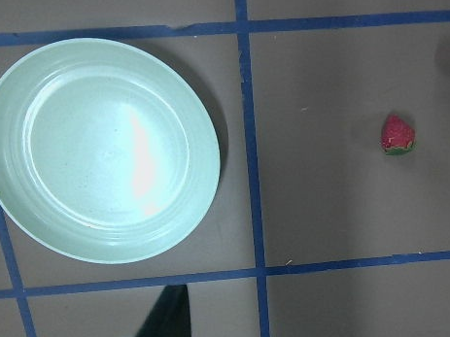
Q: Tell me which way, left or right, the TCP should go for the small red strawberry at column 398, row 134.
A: right
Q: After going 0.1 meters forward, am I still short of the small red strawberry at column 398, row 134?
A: yes
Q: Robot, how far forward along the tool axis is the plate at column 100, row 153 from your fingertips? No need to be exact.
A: 25 centimeters
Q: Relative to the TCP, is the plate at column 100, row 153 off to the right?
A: no
